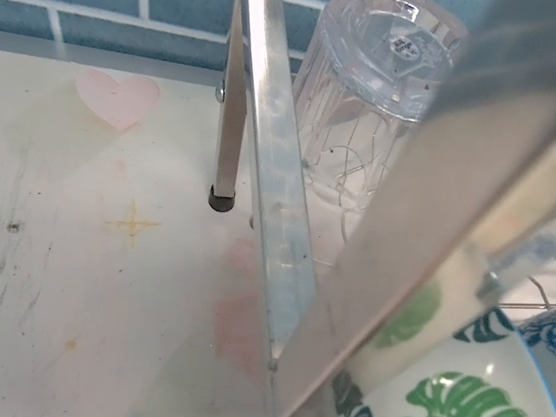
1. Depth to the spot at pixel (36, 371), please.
Around 222 millimetres.
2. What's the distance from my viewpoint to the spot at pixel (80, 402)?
Around 218 millimetres.
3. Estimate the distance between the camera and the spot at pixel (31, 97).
Around 315 millimetres.
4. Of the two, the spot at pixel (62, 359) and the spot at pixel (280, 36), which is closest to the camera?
The spot at pixel (280, 36).
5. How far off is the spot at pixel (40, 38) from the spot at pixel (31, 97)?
Around 78 millimetres.
